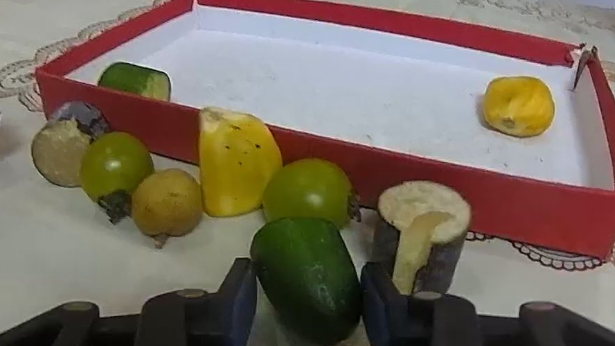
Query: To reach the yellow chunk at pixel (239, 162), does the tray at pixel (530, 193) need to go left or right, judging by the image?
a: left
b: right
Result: a
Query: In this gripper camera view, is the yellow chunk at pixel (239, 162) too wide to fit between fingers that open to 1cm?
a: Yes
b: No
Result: a
